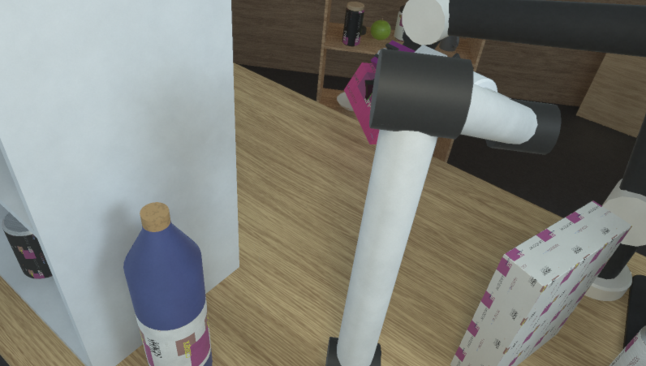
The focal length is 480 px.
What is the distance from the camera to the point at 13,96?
1.357 ft

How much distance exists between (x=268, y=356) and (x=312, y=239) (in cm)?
25.8

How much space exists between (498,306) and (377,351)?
0.550 feet

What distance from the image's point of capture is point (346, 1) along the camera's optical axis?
2.664 m

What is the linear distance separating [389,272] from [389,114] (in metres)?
0.186

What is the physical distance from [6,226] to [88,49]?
42.9 centimetres

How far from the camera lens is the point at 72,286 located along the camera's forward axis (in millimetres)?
567

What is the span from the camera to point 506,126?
476 millimetres

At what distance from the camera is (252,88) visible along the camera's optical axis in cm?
136.4

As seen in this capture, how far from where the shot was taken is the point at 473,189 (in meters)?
1.098

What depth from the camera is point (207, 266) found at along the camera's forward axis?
781mm

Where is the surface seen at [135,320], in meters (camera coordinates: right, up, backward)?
(-0.270, -0.198, -0.693)

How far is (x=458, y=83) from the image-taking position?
34.1 centimetres

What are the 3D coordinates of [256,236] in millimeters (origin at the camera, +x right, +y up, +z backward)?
(-127, -103, -926)

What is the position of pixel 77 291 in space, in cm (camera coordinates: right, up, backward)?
(-29.4, -13.0, -57.7)

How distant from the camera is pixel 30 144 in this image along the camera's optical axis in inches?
17.55

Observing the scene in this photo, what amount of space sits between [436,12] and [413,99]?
0.582 metres

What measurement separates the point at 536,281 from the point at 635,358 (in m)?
0.259
